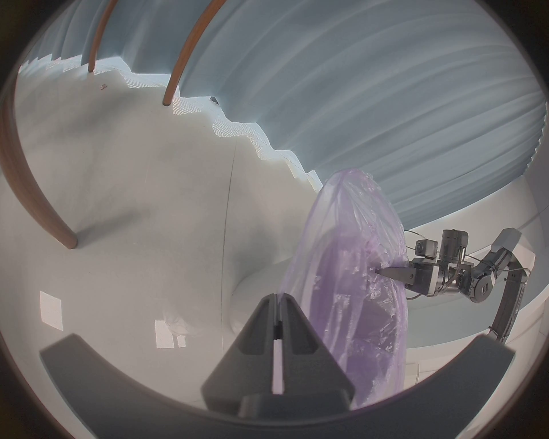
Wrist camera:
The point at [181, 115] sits 0.336 meters from the camera.
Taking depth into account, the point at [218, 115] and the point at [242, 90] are 0.140 meters apart.
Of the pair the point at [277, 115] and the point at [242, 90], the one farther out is the point at [277, 115].
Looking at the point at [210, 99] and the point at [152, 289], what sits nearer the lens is the point at [152, 289].
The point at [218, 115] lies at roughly 0.449 meters from the camera.
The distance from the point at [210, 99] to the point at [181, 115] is 0.184 meters.
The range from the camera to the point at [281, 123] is 0.500 meters.
